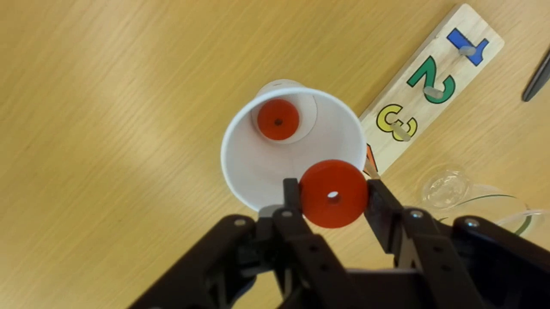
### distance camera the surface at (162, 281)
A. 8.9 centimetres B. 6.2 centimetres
A. 8.9 centimetres

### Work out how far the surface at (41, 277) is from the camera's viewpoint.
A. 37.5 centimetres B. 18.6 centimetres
A. 37.5 centimetres

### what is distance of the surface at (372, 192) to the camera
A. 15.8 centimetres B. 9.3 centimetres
A. 15.8 centimetres

